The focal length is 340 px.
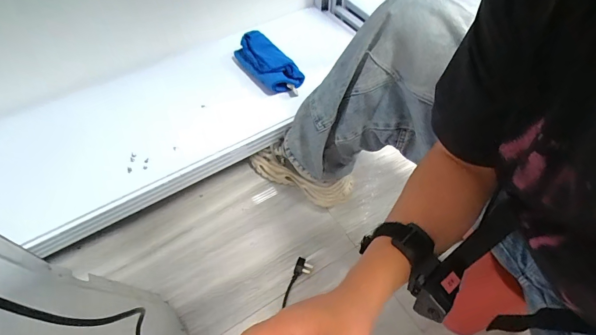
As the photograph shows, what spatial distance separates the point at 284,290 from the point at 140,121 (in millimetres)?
650

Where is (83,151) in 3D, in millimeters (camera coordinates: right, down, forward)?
(-609, -47, 954)

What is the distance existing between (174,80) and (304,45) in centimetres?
46.0

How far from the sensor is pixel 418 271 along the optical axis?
334 millimetres

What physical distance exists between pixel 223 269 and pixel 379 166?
46.8cm

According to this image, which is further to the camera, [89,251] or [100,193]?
[100,193]

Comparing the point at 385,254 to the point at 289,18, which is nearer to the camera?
the point at 385,254

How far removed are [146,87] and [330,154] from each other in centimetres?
58.5

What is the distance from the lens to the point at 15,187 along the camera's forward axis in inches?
36.28

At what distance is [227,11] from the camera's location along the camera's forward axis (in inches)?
31.56

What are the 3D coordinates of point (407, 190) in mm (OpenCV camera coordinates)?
(131, 28, 402)

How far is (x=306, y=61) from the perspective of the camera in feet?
4.003

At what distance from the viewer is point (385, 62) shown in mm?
491

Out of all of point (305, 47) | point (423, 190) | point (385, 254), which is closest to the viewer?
point (385, 254)

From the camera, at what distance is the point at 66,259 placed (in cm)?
72.0

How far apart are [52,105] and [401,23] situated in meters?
0.844

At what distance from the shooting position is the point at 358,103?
0.554 metres

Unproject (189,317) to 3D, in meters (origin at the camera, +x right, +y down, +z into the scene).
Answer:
(-0.216, 0.299, 0.671)

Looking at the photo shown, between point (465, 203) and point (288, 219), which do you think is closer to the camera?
point (465, 203)

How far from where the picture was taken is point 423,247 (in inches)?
13.25

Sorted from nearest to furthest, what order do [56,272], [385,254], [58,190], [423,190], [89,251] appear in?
[385,254]
[423,190]
[56,272]
[89,251]
[58,190]

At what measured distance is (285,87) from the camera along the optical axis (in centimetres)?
82.0

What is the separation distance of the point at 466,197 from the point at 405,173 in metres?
0.515
